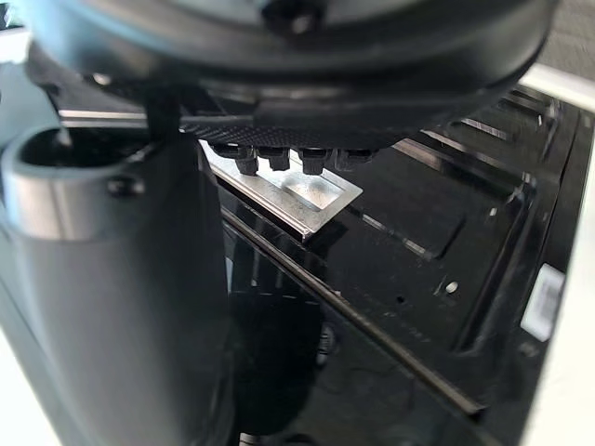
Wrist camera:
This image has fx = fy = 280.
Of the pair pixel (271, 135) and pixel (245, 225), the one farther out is pixel (245, 225).
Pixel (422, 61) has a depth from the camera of 43 mm.
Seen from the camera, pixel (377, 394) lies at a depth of 113 mm.
